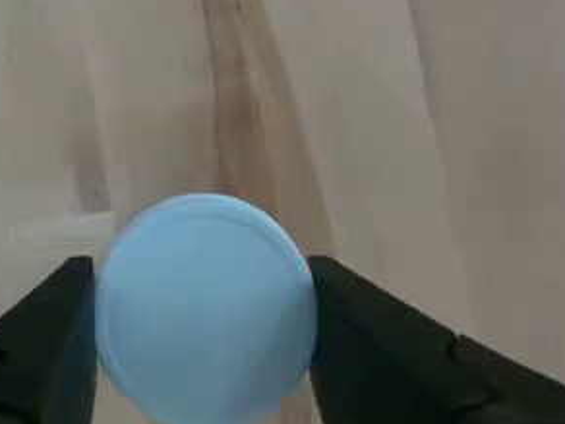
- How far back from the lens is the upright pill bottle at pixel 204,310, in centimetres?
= 9.6
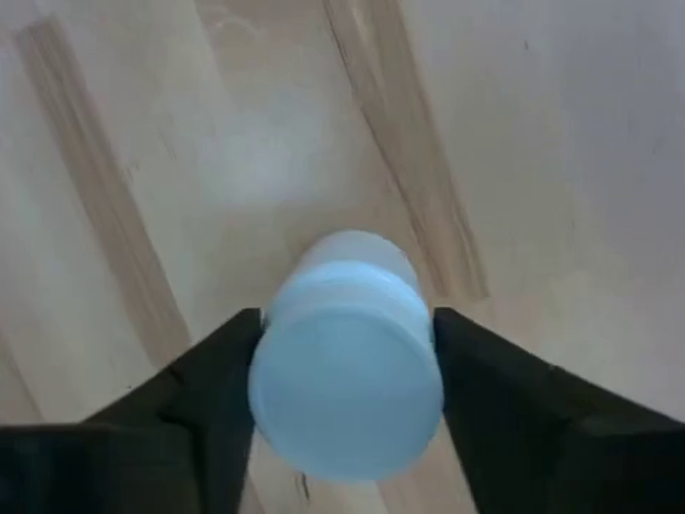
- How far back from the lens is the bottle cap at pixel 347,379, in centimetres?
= 8.6
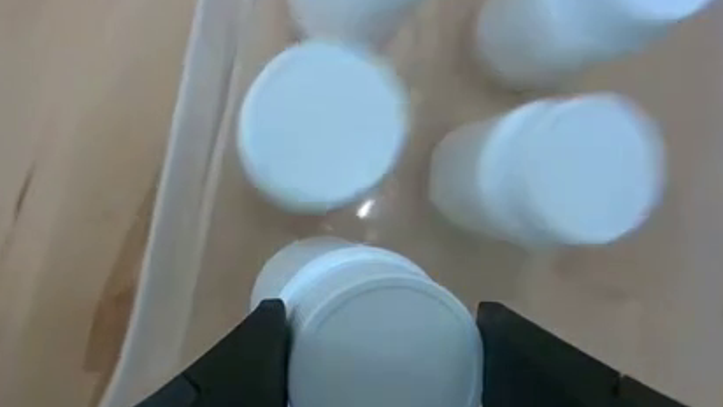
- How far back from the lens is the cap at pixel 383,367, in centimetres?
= 10.1
